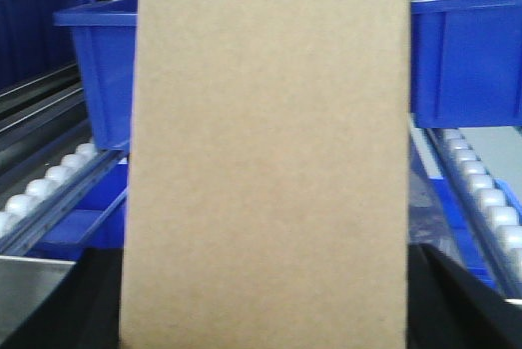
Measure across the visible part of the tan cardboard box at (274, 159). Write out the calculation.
Physical span ≈ 4.8 cm
Endpoints: (131, 158), (407, 161)
Apparent span = √((407 − 131)² + (161 − 158)²) = 276 px
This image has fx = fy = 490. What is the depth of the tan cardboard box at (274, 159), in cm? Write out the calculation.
Distance = focal length × physical span ÷ apparent span = 490 × 4.8 ÷ 276 = 8.5 cm
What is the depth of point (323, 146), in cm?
8.5
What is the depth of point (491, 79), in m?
0.627
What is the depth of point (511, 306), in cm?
8.0
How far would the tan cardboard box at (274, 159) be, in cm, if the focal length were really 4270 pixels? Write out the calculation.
Distance = focal length × physical span ÷ apparent span = 4270 × 4.8 ÷ 276 = 74.3 cm
